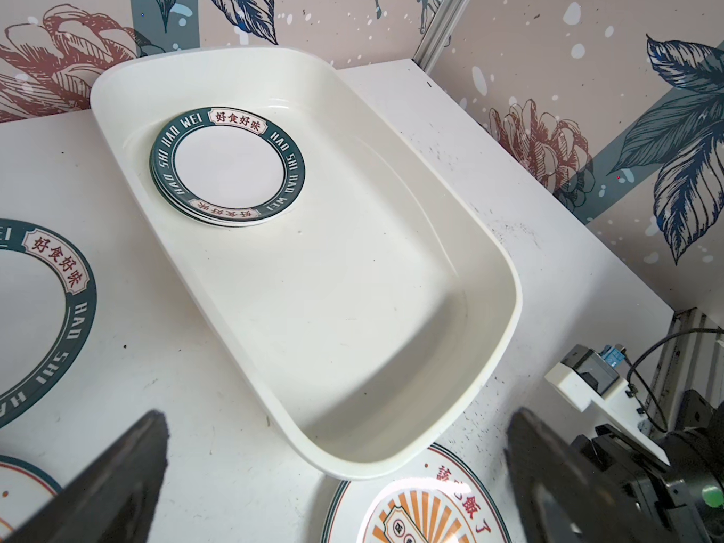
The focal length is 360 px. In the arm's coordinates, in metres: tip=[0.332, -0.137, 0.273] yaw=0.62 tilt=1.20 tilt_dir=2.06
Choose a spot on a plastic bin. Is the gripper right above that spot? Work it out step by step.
Plastic bin: at (325, 323)
Where the gripper would land: (231, 513)
Gap right in the picture ~ 0.074 m
Gap up in the picture ~ 0.155 m
Picture right, in the arm's axes = (cos(yaw), sin(yaw)) = (cos(0.62), sin(0.62)) = (0.814, 0.581)
Picture up, in the arm's axes = (-sin(yaw), cos(yaw)) = (-0.581, 0.814)
Move = gap right * picture right + gap up * picture up = 0.074 * (0.814, 0.581) + 0.155 * (-0.581, 0.814) = (-0.030, 0.169) m
Goal = tip + move = (0.332, -0.137) + (-0.030, 0.169) = (0.302, 0.032) m
Distance to move = sqrt((-0.030)**2 + 0.169**2) = 0.172 m
Lined up (within 0.02 m)? 0.172 >= 0.02, so no
